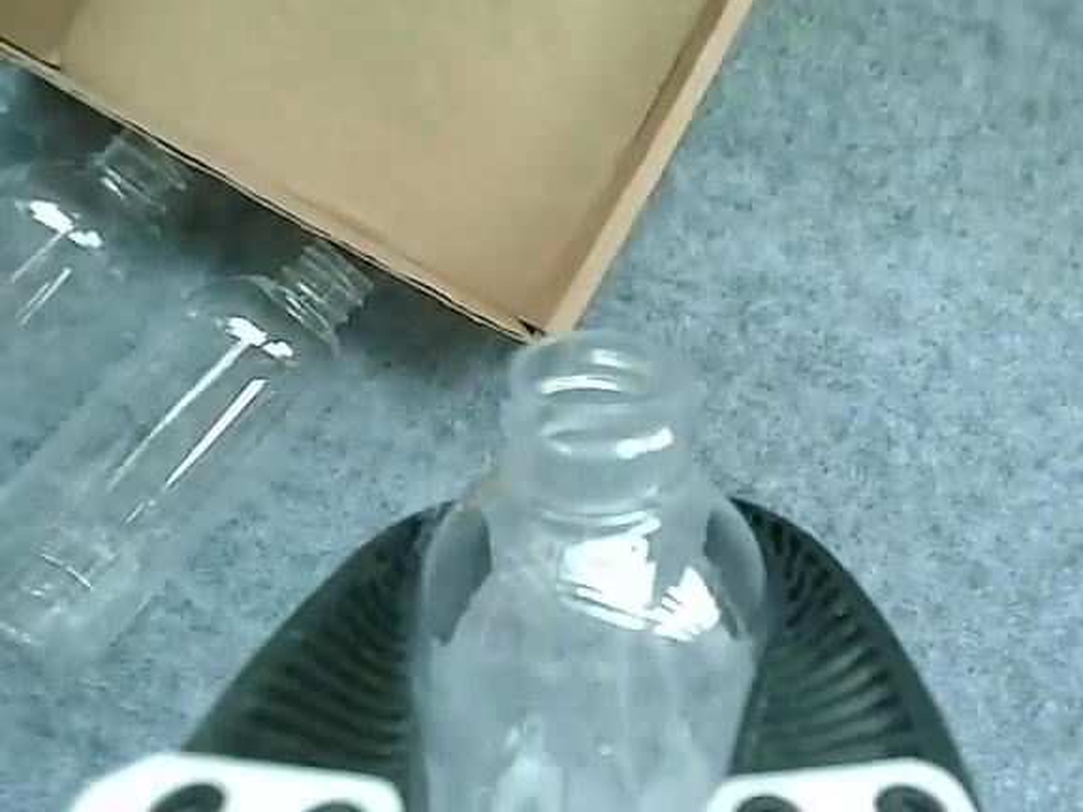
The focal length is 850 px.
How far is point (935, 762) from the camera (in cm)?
7.8
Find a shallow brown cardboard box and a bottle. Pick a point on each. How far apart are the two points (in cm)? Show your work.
Shallow brown cardboard box: pixel (457, 96), depth ≈ 23.1 cm
Bottle: pixel (109, 497), depth ≈ 22.3 cm
Gap in the image plane ≈ 14.0 cm
Depth gap = 23.1 - 22.3 = 0.8 cm
Distance = √(gap in the image plane² + depth gap²) = √(14.0² + 0.8²) = 14.0 cm
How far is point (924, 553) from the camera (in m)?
0.26
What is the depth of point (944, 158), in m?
0.25
